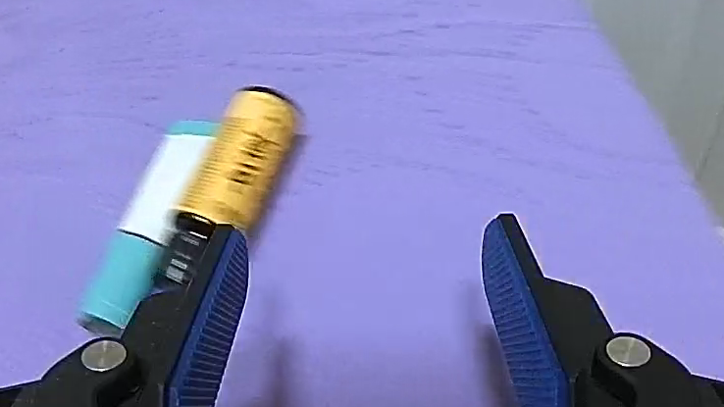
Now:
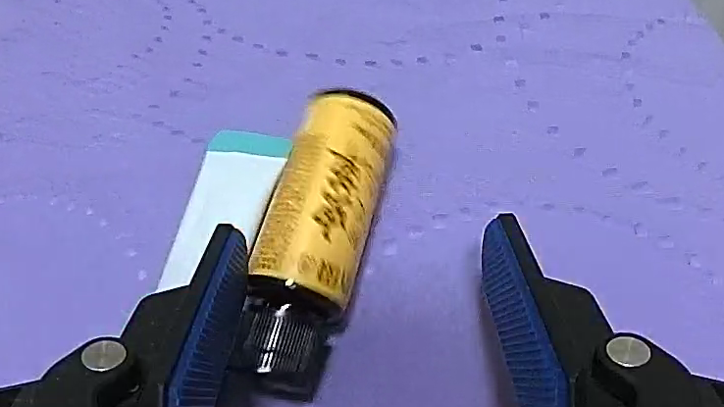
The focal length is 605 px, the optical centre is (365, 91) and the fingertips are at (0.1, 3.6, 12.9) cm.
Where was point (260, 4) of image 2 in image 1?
[223, 29]
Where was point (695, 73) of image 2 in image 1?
[573, 67]
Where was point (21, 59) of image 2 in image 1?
[28, 80]
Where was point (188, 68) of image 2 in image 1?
[163, 80]
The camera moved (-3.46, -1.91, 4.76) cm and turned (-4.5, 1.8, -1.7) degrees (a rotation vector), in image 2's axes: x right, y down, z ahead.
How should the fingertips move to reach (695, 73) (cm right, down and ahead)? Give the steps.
Same point in image 1: (573, 67)
Lens distortion: too large to triangulate
Depth ~ 17.5 cm
Right of the camera ~ 10.7 cm
Down from the camera ~ -0.6 cm
From the fingertips = (right, down, depth) - fingertips = (10.7, -0.6, 17.5) - (0.1, 3.6, 12.9) = (10.6, -4.2, 4.6) cm
Would closing now pinch that exact spot? no
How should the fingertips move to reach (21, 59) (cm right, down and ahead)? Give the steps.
Same point in image 1: (28, 80)
Lens distortion: significant, but it mostly cancels in the depth
Corrected for the turn = (28, 80) rotated by (4.5, -1.8, 1.7) degrees = (2, 21)
Shift in y = 21 - 59 = -38 px
Pixels from centre = 21 - 91 = -70 px
Depth = (focal length * move down - pixels from centre * move ahead) / shift = (605 * (-1.91) - (-70) * 4.76) / (-38) = (-1155.55 - (-333.2)) / (-38) = -822.35 / (-38) = 21.6 cm
Right of the camera ~ -14.0 cm
Down from the camera ~ -1.3 cm
From the fingertips = (right, down, depth) - fingertips = (-14.0, -1.3, 21.6) - (0.1, 3.6, 12.9) = (-14.1, -4.9, 8.7) cm
Would closing now pinch that exact spot? no
